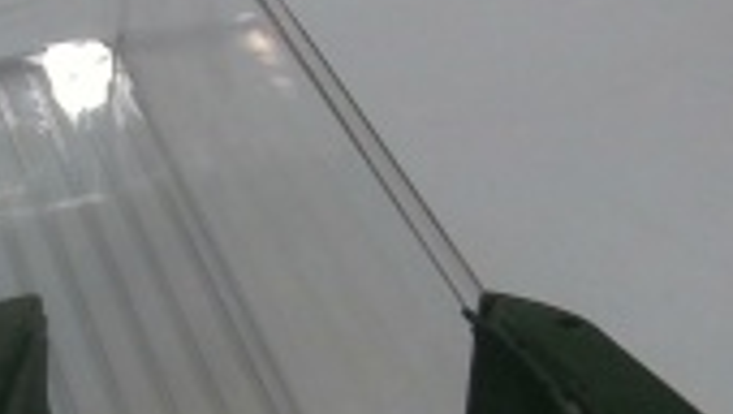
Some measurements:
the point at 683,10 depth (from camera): 327 millimetres
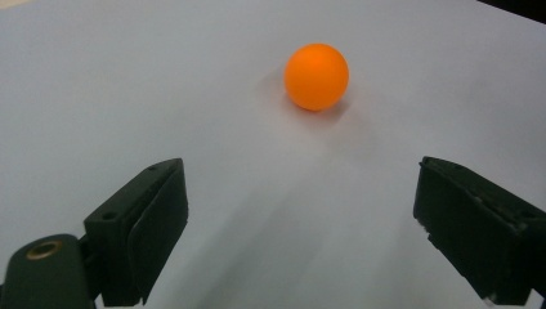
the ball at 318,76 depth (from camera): 157 millimetres
